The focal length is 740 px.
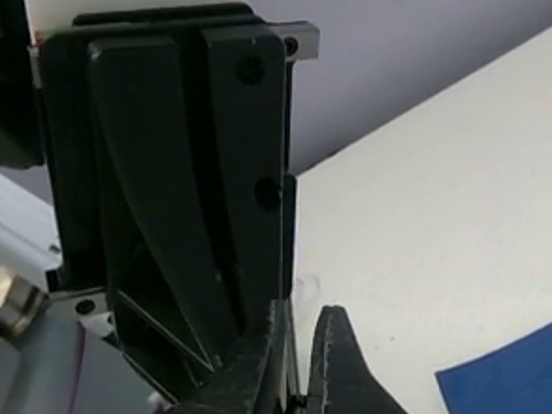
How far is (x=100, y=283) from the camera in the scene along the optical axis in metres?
0.237

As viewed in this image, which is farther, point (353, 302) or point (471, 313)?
point (353, 302)

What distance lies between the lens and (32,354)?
0.898 meters

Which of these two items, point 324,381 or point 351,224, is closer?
point 324,381

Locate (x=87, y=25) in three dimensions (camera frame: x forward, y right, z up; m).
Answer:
(0.193, -0.048, 0.046)

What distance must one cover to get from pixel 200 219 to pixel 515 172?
0.483m

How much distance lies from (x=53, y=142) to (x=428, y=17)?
2.052ft

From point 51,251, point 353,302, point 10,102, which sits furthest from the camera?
point 353,302

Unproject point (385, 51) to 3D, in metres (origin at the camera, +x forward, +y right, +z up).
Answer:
(0.782, 0.116, 0.164)

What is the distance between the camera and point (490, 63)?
30.99 inches

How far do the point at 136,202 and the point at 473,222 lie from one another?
1.532 ft

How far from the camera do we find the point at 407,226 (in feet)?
2.155

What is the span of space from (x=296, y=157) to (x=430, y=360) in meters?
0.373

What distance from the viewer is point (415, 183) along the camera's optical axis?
69.0 cm

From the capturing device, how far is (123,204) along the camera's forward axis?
0.209 m

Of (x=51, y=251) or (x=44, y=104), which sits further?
(x=51, y=251)

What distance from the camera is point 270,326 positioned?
12.8 cm

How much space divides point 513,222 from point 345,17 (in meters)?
0.294

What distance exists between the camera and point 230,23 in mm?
196

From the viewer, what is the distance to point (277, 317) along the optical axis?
0.444ft

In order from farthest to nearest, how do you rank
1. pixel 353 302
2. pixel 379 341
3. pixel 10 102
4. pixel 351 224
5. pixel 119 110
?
pixel 351 224 > pixel 353 302 > pixel 379 341 > pixel 10 102 > pixel 119 110

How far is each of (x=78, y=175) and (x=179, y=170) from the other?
0.034 metres

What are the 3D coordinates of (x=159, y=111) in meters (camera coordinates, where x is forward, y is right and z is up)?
(0.187, -0.029, 0.024)
